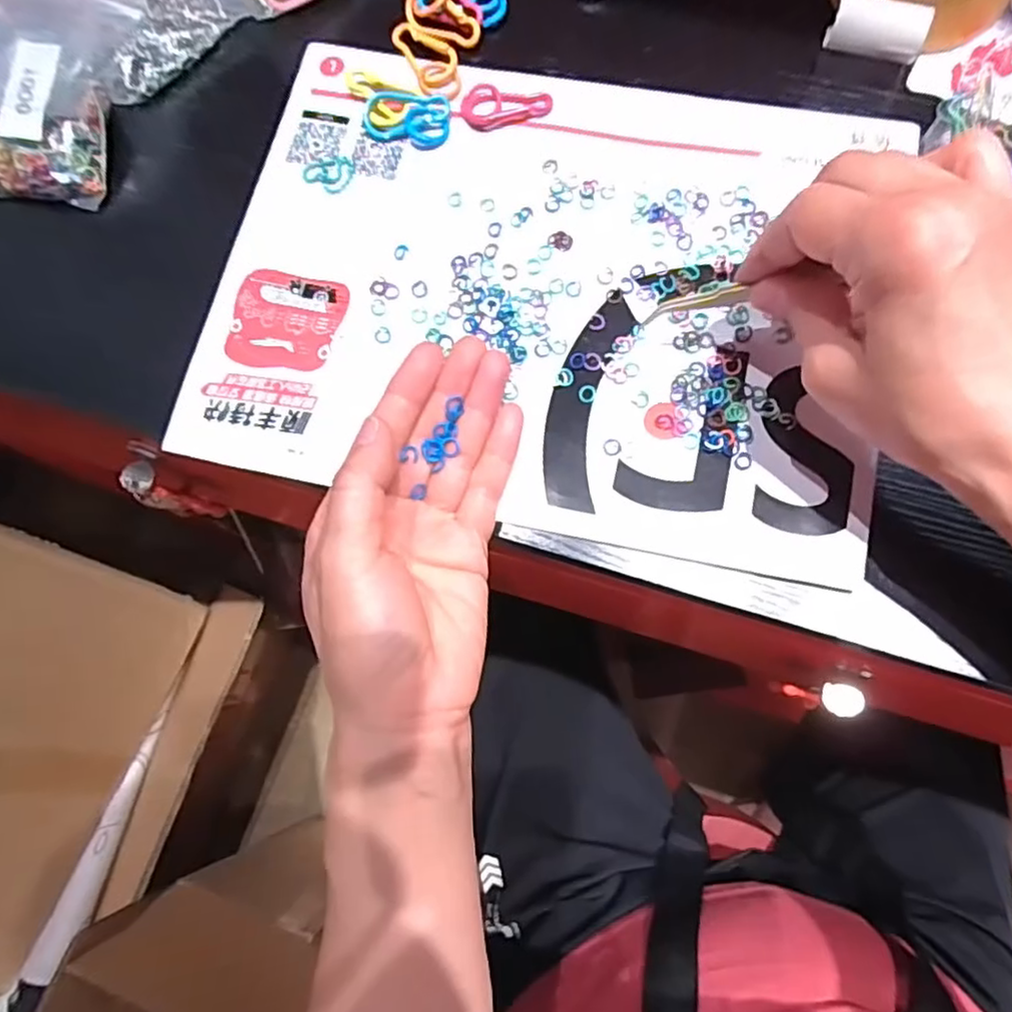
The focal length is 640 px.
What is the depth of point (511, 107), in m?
0.328
